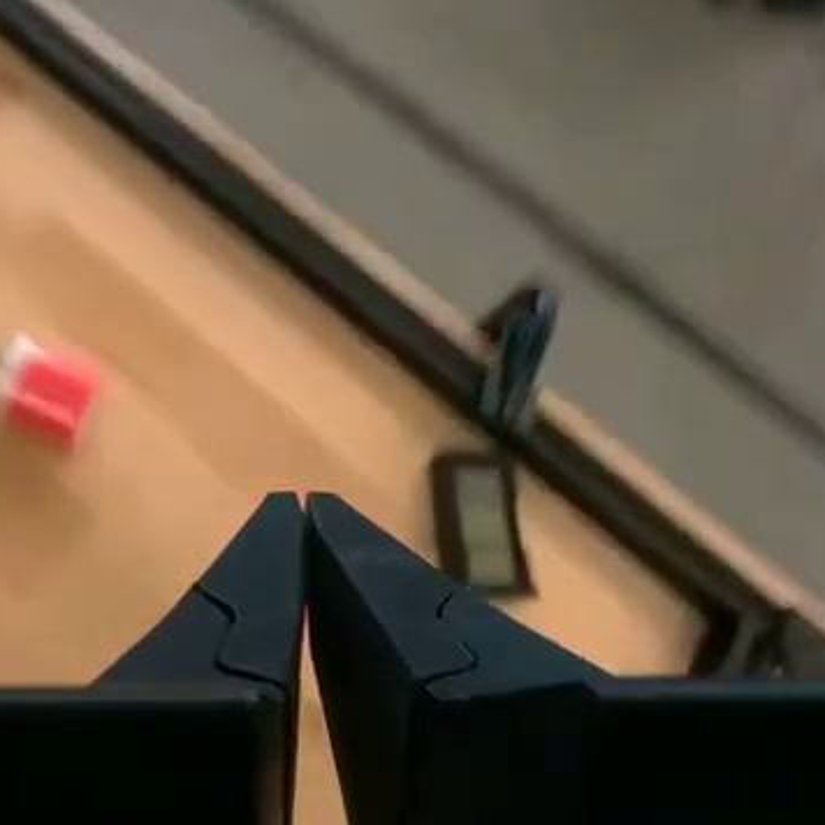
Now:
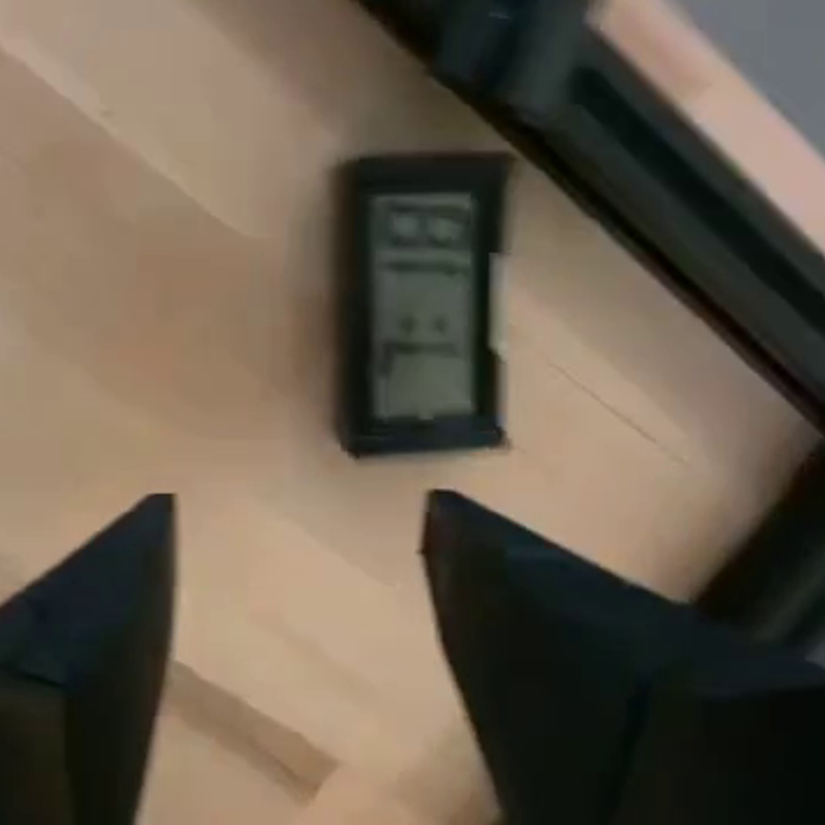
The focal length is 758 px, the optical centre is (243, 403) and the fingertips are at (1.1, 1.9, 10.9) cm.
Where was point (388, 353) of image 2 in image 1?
[470, 547]
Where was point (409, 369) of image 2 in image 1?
[480, 557]
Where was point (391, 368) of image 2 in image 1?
[471, 555]
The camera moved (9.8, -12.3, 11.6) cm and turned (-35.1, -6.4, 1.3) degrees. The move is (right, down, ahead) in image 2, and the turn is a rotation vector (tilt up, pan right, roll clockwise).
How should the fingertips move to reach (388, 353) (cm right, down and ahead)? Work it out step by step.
In image 1: (470, 547)
Lens distortion: small
Without the rotation = (470, 547) rotated by (35.1, 6.4, -1.3) degrees = (590, 48)
Parallax in y = 48 - 353 = -305 px
Pixels from centre = 48 - 403 = -355 px
Depth = (focal length × move down - pixels from centre × move ahead) / parallax = (758 × (-12.3) - (-355) × 11.6) / (-305) = (-9323.4 - (-4118)) / (-305) = -5205.4 / (-305) = 17.1 cm
Right of the camera = (x - centre x) × depth / focal length = (388 - 243) × 17.1 / 758 = 3.3 cm
Down from the camera = (y - centre y) × depth / focal length = (353 - 403) × 17.1 / 758 = -1.1 cm
From the fingertips = (right, down, depth) - fingertips = (3.3, -1.1, 17.1) - (1.1, 1.9, 10.9) = (2.2, -3.0, 6.2) cm
Between the fingers? no
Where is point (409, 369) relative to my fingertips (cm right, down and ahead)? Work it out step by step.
In image 1: (480, 557)
Lens distortion: small
Without the rotation = (480, 557) rotated by (35.1, 6.4, -1.3) degrees = (599, 60)
Parallax in y = 60 - 369 = -309 px
Pixels from centre = 60 - 403 = -343 px
Depth = (focal length × move down - pixels from centre × move ahead) / parallax = (758 × (-12.3) - (-343) × 11.6) / (-309) = (-9323.4 - (-3978.8)) / (-309) = -5344.6 / (-309) = 17.3 cm
Right of the camera = (x - centre x) × depth / focal length = (409 - 243) × 17.3 / 758 = 3.8 cm
Down from the camera = (y - centre y) × depth / focal length = (369 - 403) × 17.3 / 758 = -0.8 cm
From the fingertips = (right, down, depth) - fingertips = (3.8, -0.8, 17.3) - (1.1, 1.9, 10.9) = (2.7, -2.7, 6.4) cm
Between the fingers? no
